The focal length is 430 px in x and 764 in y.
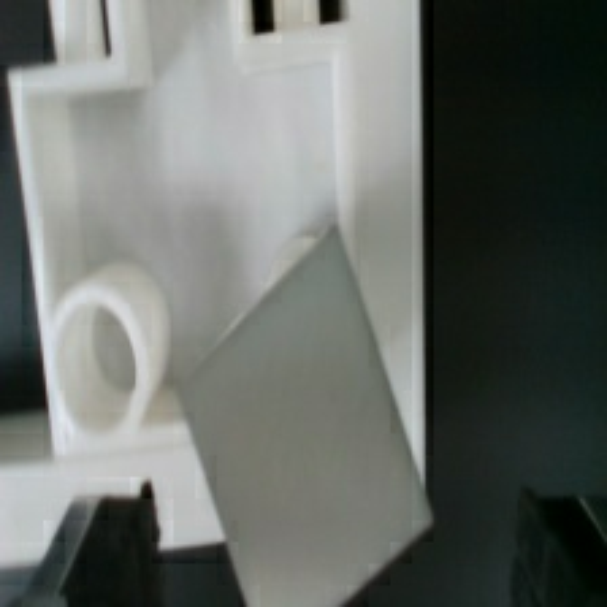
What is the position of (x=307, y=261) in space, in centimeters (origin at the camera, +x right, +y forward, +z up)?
(0.0, 6.9, 0.3)

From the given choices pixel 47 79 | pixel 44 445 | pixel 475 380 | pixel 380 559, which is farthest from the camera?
pixel 475 380

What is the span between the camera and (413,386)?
14.5 centimetres

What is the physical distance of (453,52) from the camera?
0.160 m

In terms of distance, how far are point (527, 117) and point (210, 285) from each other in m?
0.127

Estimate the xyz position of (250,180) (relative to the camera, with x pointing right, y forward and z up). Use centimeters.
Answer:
(-2.2, 16.3, 2.5)

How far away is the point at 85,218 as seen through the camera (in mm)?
162

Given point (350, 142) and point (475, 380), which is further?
point (475, 380)

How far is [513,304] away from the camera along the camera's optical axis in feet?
0.566

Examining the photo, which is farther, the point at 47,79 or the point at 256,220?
the point at 256,220

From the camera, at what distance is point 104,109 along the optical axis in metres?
0.159

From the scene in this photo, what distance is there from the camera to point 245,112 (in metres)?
0.160

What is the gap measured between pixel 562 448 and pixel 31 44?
0.742 feet

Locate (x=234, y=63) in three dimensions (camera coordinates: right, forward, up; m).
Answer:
(-0.027, 0.158, 0.049)

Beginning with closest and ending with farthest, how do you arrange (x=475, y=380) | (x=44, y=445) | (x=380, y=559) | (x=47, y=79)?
(x=380, y=559) < (x=47, y=79) < (x=44, y=445) < (x=475, y=380)

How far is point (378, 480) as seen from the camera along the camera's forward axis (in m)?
0.072

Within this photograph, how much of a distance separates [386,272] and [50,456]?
0.393 feet

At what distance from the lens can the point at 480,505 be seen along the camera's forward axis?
182mm

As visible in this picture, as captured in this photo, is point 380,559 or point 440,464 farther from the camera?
point 440,464

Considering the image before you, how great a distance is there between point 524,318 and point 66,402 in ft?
0.561

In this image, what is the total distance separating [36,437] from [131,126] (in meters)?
0.073

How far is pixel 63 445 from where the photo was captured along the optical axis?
0.144m

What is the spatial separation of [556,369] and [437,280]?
0.055 metres
